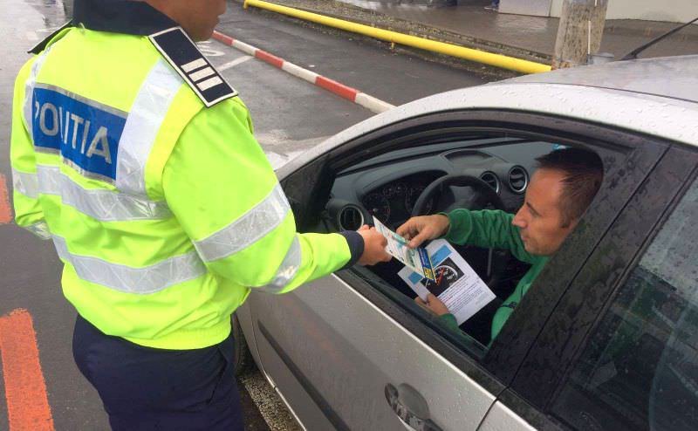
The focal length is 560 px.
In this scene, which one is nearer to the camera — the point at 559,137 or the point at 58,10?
the point at 559,137

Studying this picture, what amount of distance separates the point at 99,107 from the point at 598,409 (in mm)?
1135

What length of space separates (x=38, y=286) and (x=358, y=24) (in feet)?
28.3

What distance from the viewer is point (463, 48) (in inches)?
334

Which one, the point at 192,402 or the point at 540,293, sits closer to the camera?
the point at 540,293

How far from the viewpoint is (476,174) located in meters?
2.40

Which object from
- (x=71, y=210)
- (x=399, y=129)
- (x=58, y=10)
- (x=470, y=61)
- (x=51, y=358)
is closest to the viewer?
(x=71, y=210)

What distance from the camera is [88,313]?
139 cm

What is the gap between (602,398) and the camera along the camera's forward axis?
1.06 m

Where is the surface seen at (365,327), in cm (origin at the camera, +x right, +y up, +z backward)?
(4, -31, -156)

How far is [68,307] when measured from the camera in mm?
3240

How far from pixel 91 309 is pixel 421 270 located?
35.0 inches

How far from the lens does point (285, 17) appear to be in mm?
13047

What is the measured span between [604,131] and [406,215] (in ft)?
3.85

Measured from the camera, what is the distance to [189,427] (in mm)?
1479

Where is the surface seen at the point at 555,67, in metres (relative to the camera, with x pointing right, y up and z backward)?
(2.12, 1.52, -5.75)

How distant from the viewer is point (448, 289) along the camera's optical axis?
5.73 feet

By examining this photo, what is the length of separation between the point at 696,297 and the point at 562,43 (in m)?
5.01

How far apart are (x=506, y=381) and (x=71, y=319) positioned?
273 cm

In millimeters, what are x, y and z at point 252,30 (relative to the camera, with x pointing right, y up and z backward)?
(-2052, 3928, -11930)

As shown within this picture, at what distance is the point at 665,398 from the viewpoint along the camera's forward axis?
1.01 m

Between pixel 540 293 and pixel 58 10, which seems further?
pixel 58 10

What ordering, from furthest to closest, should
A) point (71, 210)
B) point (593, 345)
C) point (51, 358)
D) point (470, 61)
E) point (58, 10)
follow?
1. point (58, 10)
2. point (470, 61)
3. point (51, 358)
4. point (71, 210)
5. point (593, 345)
